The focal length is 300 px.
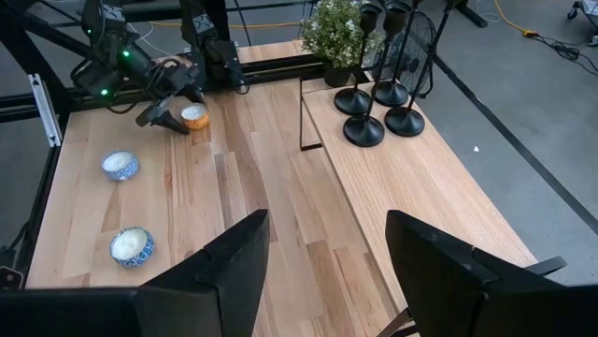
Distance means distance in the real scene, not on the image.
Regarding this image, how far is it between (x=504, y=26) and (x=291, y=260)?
3374mm

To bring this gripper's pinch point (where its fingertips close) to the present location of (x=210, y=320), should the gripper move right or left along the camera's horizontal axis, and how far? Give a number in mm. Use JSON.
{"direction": "left", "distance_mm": 27}

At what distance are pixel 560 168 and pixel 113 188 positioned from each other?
2.252 meters

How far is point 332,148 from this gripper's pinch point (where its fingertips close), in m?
0.378

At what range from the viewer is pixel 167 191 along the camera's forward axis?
593 mm

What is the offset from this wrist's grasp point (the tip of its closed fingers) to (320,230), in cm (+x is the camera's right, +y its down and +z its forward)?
(1.9, 9.5, 44.6)

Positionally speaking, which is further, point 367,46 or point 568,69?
point 568,69

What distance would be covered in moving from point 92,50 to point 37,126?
0.296 m

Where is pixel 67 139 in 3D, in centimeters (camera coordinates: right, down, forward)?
(-52.9, -6.6, 66.7)

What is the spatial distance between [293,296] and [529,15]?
377.4 cm

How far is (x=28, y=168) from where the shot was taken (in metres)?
0.614

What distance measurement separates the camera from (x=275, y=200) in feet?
1.940

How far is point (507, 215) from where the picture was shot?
5.148 ft

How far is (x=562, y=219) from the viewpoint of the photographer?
1575 mm

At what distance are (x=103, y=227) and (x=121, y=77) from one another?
0.293 m

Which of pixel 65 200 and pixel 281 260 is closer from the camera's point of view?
pixel 281 260

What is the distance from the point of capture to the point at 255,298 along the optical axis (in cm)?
8.5

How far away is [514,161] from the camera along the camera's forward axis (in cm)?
181.2

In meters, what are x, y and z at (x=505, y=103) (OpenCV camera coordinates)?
(1.446, -0.469, 2.159)

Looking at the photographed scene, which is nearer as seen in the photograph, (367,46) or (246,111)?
(367,46)

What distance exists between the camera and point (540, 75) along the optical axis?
2.385 metres

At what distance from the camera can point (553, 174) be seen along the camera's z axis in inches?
69.41

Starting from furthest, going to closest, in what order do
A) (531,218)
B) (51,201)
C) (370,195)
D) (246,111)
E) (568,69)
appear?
(568,69)
(531,218)
(246,111)
(51,201)
(370,195)

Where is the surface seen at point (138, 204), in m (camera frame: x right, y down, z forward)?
(-0.317, 0.068, 0.572)

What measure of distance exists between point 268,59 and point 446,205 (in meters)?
0.648

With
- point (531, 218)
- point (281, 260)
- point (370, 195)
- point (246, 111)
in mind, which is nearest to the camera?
point (370, 195)

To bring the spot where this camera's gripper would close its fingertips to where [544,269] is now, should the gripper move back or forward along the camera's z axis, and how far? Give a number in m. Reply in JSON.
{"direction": "forward", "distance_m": 0.243}
